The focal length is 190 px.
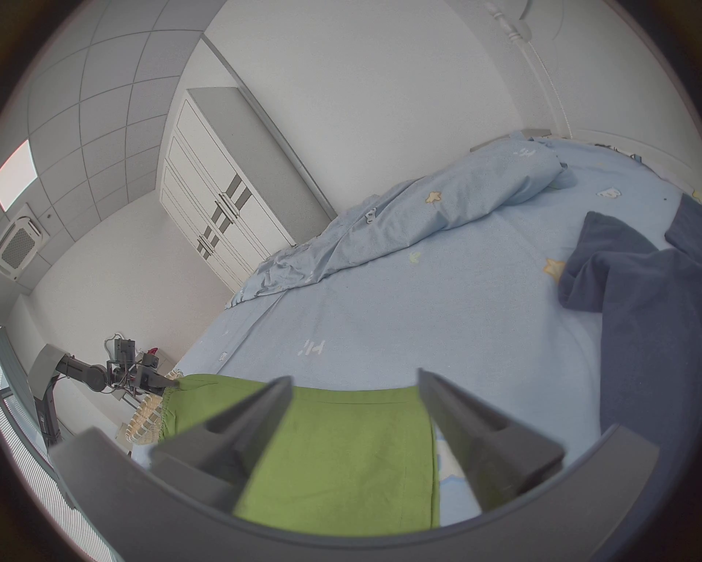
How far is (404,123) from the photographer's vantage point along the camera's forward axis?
96.7 centimetres

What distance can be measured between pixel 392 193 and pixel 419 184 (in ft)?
0.293

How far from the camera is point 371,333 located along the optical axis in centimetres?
23.9

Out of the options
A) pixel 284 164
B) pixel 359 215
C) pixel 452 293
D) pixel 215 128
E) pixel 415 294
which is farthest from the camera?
pixel 284 164

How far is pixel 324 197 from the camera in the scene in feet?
4.976

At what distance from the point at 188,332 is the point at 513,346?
3.163m

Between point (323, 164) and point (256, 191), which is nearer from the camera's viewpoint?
point (256, 191)

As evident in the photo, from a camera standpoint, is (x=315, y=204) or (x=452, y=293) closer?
(x=452, y=293)

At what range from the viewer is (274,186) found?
1.214 m

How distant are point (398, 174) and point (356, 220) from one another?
3.095ft

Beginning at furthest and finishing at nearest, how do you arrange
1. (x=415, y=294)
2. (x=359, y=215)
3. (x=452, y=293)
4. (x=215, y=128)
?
(x=215, y=128)
(x=359, y=215)
(x=415, y=294)
(x=452, y=293)

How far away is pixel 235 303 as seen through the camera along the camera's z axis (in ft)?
3.346

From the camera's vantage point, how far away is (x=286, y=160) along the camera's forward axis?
135.3 cm

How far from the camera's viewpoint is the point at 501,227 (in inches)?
9.45

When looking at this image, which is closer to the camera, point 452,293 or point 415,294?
point 452,293

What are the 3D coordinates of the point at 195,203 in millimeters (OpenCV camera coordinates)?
(-1448, -729, 1391)

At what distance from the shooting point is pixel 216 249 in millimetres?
1727

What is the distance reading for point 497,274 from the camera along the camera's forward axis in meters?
0.186

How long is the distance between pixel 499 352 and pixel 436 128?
1.344 m

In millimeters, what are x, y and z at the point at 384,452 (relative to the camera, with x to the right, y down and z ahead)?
(27, 132, 114)

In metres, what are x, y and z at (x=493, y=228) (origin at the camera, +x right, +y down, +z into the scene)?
(0.228, -0.083, 0.251)

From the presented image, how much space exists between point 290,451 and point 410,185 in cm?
62.0

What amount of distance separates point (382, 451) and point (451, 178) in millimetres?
462
